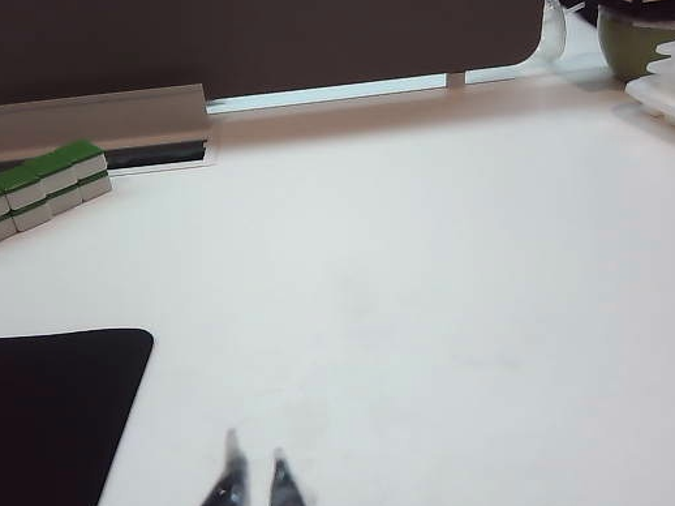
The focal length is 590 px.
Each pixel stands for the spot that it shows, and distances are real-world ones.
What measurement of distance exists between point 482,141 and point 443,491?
0.41 metres

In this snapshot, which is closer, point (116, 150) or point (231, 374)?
point (231, 374)

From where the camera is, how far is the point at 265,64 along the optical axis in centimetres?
68.7

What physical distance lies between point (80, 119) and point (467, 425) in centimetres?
57.7

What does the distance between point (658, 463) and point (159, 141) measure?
1.909 ft

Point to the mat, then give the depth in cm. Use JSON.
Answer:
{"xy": [5, 425], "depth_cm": 34.4}

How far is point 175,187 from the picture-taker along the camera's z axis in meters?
0.58

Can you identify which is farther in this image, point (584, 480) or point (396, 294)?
point (396, 294)

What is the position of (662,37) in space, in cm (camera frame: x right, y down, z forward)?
(34.1, -22.7, 62.9)

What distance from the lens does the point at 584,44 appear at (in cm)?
85.6

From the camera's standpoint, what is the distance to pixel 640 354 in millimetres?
362

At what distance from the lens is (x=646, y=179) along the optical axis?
0.53 meters

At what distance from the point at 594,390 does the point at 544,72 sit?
548 mm

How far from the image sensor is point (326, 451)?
320 millimetres

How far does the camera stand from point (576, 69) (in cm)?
77.5

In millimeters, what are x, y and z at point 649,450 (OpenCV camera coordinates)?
(156, 99, 310)

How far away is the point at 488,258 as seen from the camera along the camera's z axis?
0.45 meters

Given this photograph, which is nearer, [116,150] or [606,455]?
[606,455]
